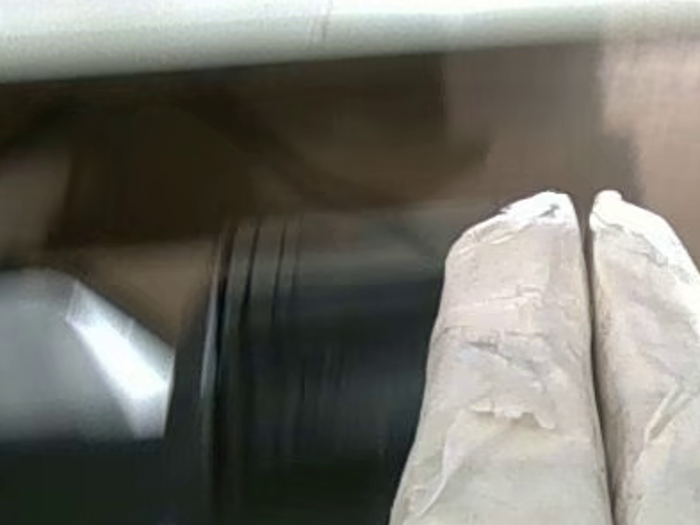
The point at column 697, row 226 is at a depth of 99.1 cm.
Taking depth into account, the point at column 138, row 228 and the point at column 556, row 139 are 36.9 cm apart.
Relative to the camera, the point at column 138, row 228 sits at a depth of 101.4 cm.
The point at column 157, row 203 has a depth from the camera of 101.1 cm.
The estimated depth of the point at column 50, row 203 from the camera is 101.5 cm.
